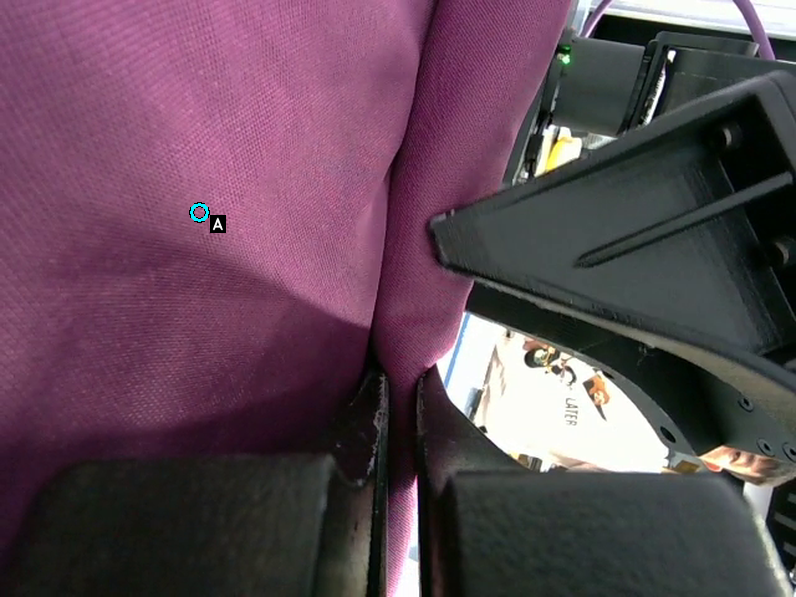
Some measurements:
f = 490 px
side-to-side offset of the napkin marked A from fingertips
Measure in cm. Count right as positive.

-2.8

